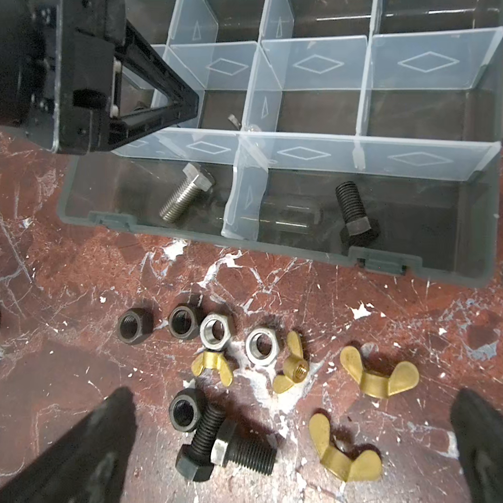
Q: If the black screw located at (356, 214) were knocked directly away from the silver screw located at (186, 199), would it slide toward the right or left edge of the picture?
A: Right
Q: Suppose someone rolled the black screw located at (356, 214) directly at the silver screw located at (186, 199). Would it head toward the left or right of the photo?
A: Left
